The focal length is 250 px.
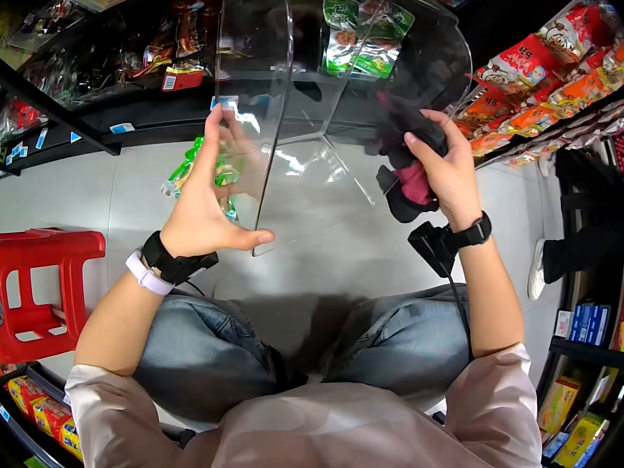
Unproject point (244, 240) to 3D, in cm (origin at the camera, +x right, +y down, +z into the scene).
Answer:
(-6.0, 0.6, 21.3)

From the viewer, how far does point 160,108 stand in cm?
44.2

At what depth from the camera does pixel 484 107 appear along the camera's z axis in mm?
293

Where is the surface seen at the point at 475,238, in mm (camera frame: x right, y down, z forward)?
(177, 7, 224)

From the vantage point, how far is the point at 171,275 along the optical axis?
220mm

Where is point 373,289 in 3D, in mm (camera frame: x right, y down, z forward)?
(169, 154, 650)

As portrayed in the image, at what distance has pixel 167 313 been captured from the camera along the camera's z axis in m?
0.272

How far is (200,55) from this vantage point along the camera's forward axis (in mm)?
349

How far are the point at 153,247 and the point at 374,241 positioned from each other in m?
0.545

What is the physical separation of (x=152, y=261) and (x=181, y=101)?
1.416ft

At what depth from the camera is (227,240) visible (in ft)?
0.702

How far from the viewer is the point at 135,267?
19.6cm

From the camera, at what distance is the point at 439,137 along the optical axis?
0.731ft

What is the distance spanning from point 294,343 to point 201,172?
1.841ft

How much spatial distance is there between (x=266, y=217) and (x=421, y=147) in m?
0.494

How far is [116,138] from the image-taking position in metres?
0.517
